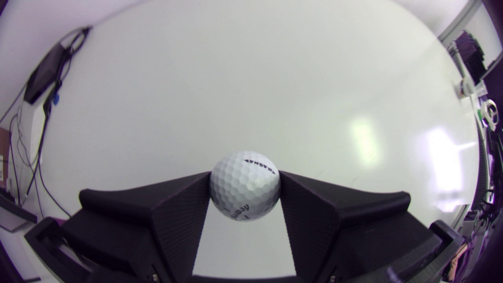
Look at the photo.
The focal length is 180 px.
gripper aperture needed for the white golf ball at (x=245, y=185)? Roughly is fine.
5 cm
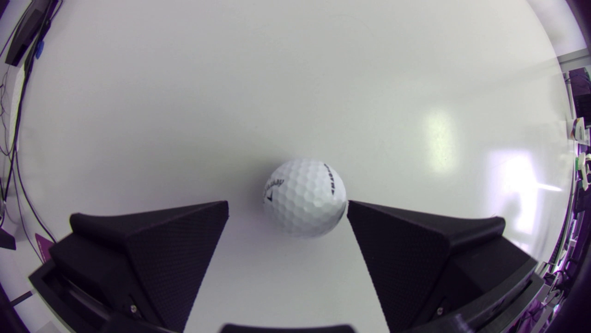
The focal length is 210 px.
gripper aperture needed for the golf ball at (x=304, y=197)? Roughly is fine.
4 cm
